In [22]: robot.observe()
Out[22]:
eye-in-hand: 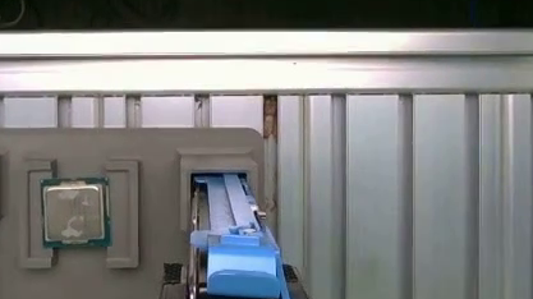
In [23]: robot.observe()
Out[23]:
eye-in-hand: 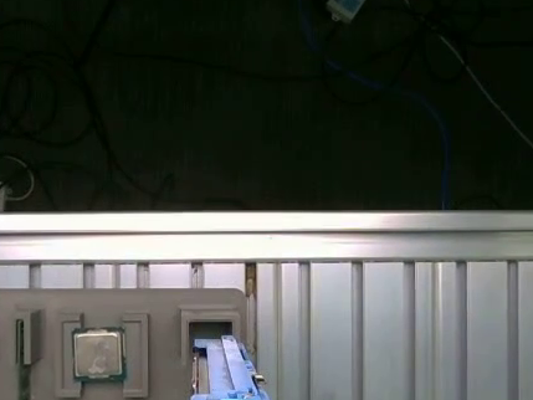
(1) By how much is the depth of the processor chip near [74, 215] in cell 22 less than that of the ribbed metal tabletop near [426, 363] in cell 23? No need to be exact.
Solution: 4 inches.
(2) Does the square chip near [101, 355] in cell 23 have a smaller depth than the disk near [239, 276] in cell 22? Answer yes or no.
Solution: No.
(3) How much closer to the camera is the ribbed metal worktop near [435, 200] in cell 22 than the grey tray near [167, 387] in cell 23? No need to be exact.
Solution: 2 inches.
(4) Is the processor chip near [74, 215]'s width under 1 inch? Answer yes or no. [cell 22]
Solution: No.
